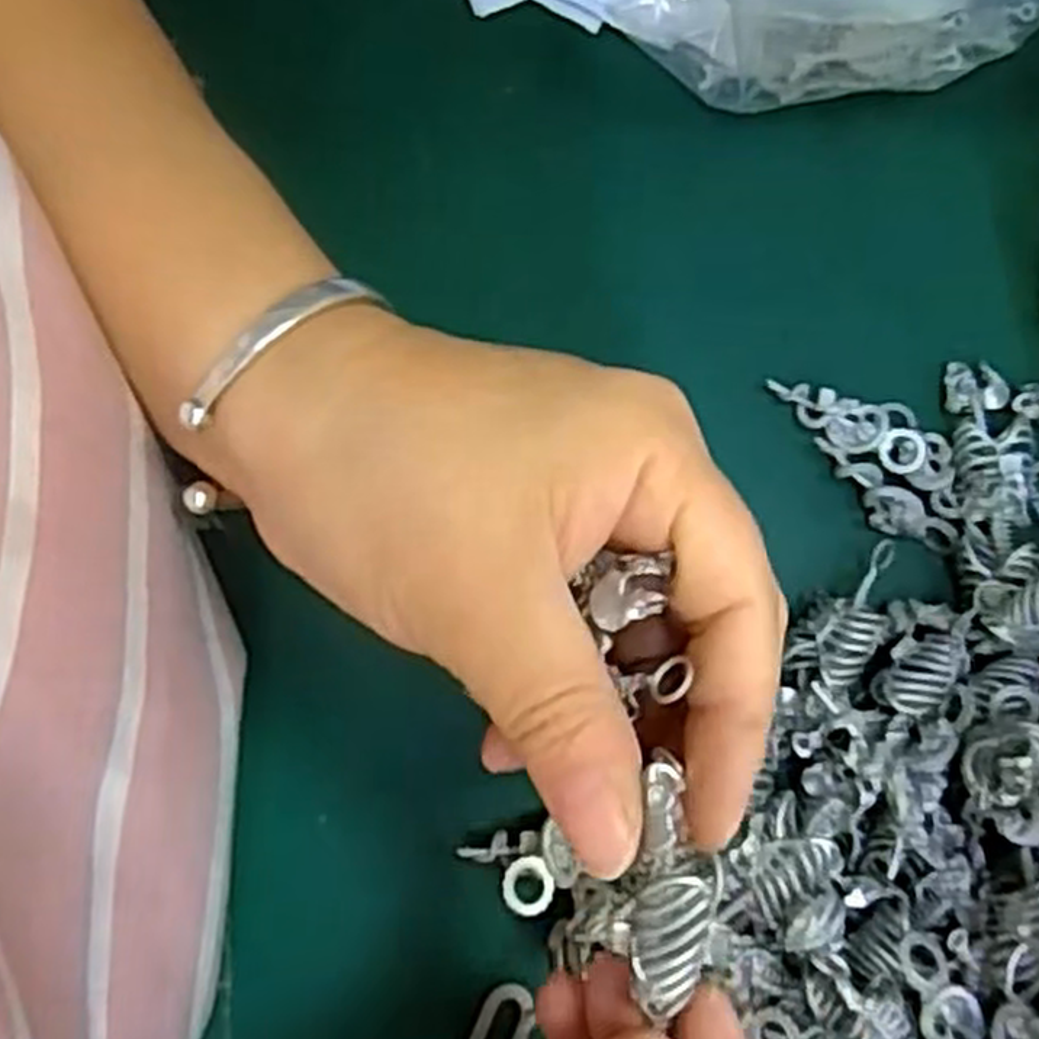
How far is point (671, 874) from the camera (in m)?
0.178
